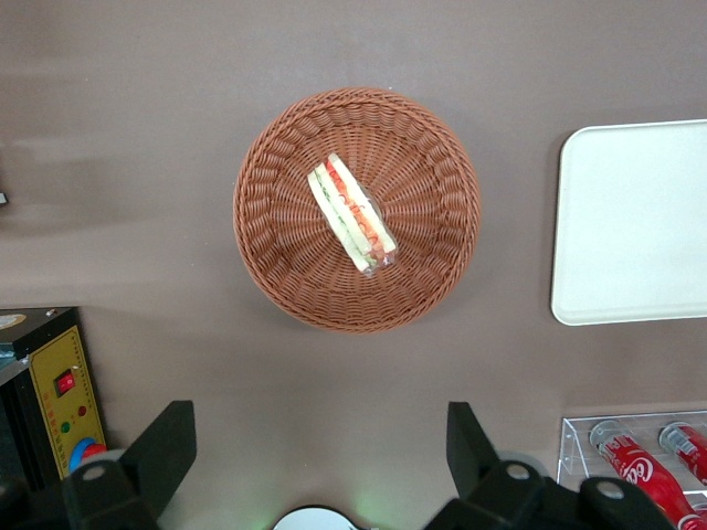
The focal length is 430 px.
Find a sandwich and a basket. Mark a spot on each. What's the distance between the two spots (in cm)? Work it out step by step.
Sandwich: at (352, 214), depth: about 46.9 cm
Basket: at (284, 288), depth: about 54.7 cm
Offset across the image: about 12.2 cm
Depth offset = 54.7 - 46.9 = 7.8 cm
Total distance = sqrt(offset across the image^2 + depth offset^2) = sqrt(12.2^2 + 7.8^2) = 14.5 cm
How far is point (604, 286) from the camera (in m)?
0.590
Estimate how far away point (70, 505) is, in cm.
9.3
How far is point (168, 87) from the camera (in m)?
0.518
